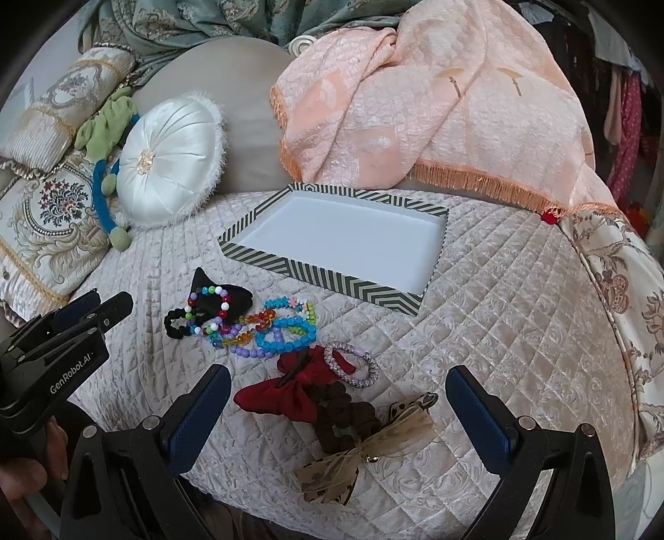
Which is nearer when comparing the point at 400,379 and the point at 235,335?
the point at 400,379

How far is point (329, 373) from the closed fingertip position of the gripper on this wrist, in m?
0.091

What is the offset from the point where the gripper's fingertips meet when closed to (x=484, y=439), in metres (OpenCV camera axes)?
(0.051, 0.014, -0.062)

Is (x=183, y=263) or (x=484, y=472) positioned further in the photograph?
(x=183, y=263)

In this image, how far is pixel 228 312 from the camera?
0.286 metres

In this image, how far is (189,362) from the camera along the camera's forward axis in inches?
10.62

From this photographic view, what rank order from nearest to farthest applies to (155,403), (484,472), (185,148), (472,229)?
(484,472) → (155,403) → (472,229) → (185,148)

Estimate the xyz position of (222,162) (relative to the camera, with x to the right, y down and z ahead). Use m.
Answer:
(-0.270, -0.319, 0.516)

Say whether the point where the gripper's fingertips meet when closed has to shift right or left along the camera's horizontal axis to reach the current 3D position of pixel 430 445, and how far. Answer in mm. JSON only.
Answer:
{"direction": "right", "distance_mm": 86}

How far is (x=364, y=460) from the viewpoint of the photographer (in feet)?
0.627

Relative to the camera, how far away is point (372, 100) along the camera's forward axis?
0.433 metres

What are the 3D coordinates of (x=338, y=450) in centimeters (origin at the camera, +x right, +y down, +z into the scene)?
(0.4, 13.1, 18.7)

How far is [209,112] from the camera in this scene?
1.556ft

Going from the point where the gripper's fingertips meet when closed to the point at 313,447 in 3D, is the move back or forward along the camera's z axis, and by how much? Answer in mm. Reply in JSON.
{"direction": "forward", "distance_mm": 75}

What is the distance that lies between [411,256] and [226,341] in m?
0.280

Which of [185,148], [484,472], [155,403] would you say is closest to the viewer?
[484,472]

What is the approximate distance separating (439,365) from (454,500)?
14.2 cm

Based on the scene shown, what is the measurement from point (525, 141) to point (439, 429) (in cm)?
59.8

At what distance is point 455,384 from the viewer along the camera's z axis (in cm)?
9.8

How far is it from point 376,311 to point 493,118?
1.630 feet

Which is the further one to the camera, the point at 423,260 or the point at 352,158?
the point at 352,158

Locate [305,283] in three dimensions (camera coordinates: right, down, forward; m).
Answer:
(-0.039, -0.016, 0.351)

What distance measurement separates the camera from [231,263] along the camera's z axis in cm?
40.3

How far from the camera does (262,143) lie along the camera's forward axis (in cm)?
56.3

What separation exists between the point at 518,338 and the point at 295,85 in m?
0.672

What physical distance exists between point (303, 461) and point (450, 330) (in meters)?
0.214

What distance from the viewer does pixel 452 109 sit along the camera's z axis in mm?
383
